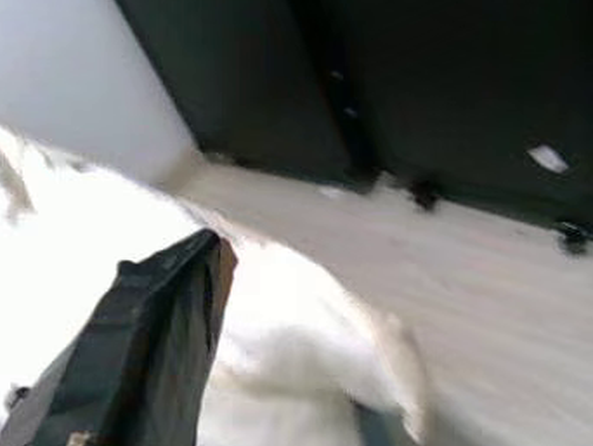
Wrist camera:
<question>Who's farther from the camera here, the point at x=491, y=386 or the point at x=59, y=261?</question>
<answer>the point at x=491, y=386</answer>
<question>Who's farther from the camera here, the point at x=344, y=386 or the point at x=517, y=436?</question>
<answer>the point at x=517, y=436</answer>
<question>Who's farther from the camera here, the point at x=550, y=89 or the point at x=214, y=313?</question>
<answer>the point at x=550, y=89</answer>
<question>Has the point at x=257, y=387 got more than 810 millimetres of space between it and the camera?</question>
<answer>no</answer>
